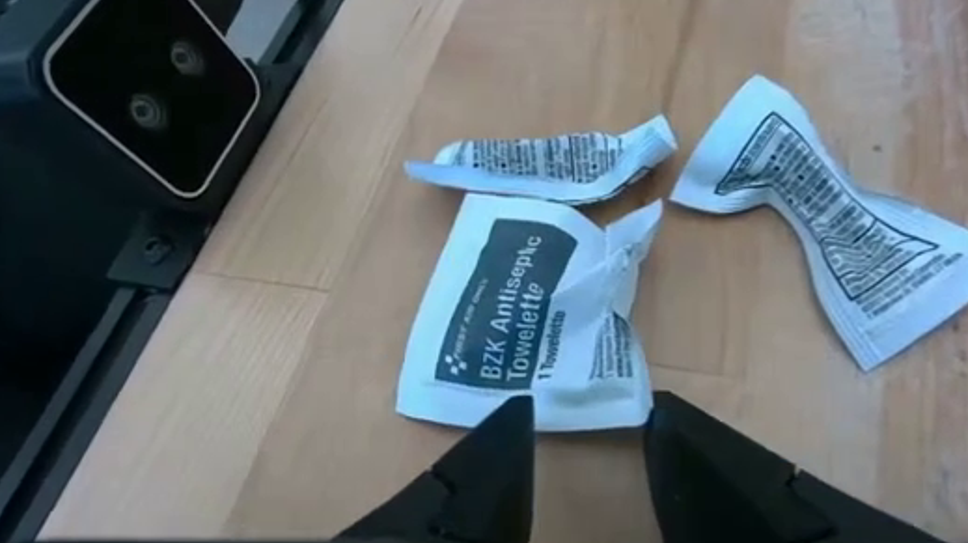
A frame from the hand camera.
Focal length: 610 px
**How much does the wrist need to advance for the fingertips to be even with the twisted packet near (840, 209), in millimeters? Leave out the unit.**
21

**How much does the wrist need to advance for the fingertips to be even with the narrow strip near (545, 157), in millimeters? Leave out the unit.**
46

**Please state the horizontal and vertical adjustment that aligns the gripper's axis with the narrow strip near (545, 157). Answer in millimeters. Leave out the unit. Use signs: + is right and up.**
-7, 40

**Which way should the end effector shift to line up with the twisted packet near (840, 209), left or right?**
right

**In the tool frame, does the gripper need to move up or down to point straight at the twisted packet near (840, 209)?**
up

